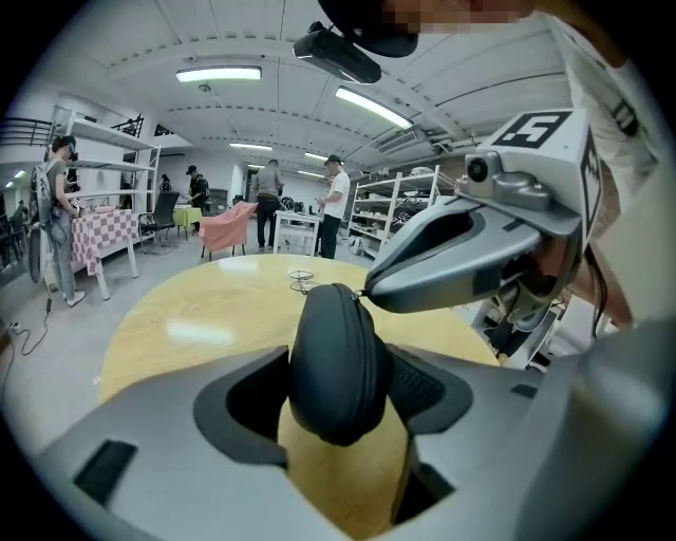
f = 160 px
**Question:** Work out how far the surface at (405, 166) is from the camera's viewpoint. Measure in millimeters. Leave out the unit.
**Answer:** 3472

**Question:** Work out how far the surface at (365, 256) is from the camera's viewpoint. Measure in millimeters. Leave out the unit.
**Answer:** 4093

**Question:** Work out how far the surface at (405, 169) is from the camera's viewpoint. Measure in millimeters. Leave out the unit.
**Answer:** 3518

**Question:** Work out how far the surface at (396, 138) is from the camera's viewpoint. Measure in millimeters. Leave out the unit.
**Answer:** 2556

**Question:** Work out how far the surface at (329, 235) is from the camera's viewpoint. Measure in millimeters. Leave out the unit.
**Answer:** 2199

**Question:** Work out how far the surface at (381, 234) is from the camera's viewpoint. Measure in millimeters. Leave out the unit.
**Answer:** 3378

